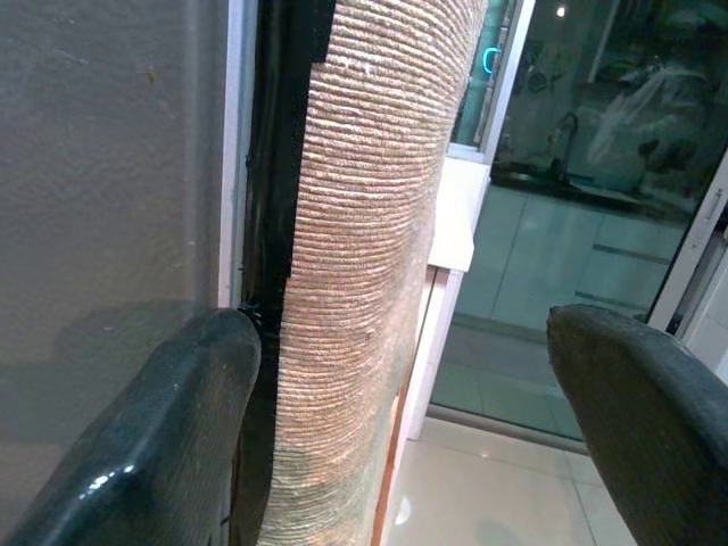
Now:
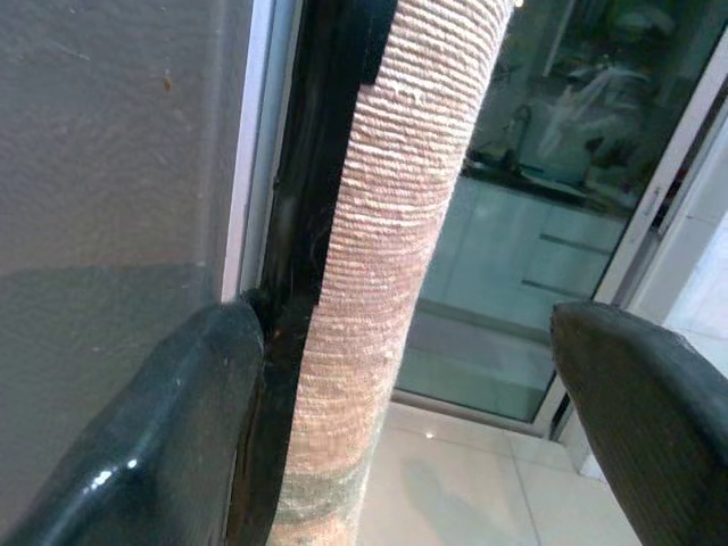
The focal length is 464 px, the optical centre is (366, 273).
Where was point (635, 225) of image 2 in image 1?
[696, 230]
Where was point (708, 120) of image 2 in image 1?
out of view
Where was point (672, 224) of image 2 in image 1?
out of view
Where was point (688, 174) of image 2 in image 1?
out of view
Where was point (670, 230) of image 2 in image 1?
out of view
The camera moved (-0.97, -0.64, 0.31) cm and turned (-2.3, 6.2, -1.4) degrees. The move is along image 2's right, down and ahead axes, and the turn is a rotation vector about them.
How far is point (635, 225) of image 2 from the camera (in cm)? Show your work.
Match in image 1: (696, 230)
Lens distortion: small
With the camera's turn undone = (696, 230) rotated by (2.3, -6.2, 1.4) degrees = (628, 222)
Shift in x = 628 - 635 = -7 px, too small to triangulate
Depth by eye: about 113.0 cm
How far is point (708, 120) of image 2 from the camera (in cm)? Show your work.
Match in image 1: out of view, so can't triangulate
Depth by eye: about 103.8 cm
